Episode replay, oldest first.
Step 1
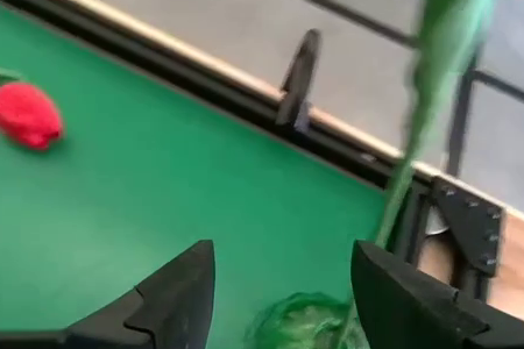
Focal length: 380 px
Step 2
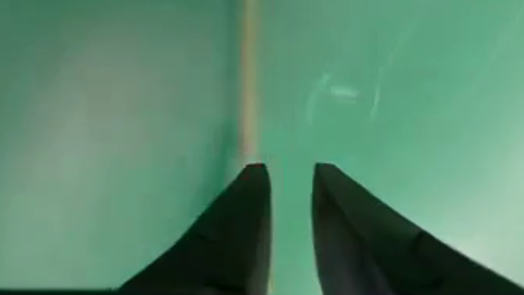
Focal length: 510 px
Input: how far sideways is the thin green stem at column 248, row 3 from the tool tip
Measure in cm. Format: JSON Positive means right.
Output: {"right_cm": -0.9}
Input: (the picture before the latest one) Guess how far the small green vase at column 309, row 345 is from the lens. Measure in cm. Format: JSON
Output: {"estimate_cm": 21.7}
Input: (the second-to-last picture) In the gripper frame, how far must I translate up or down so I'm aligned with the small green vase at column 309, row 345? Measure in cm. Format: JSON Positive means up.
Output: {"up_cm": -10.2}
